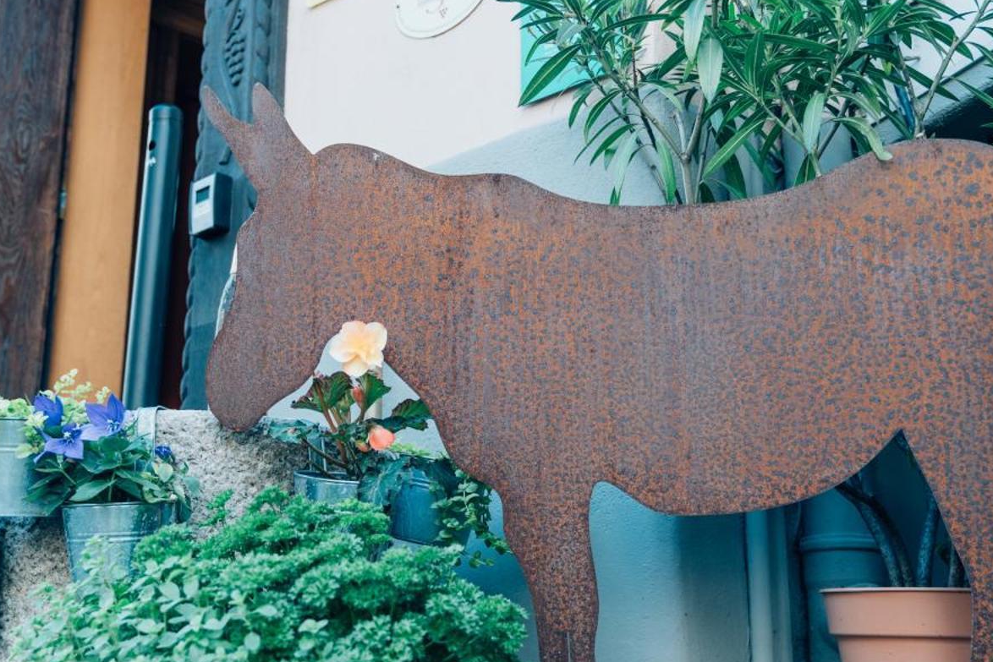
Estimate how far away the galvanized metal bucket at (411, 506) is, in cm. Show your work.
Endpoints: (414, 475), (414, 543)
Real size ≈ 12.5 cm
Size in the image = 543 - 475 = 68 px
Focal length ≈ 1320 px
Distance = focal length × real size / size in the image = 1320 × 12.5 / 68 = 242.6 cm
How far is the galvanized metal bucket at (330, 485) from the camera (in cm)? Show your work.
Endpoints: (293, 483), (358, 494)
Real size ≈ 12.0 cm
Size in the image = √((358 - 293)² + (494 - 483)²) = 66 px
Distance = focal length × real size / size in the image = 1320 × 12.0 / 66 = 240.0 cm
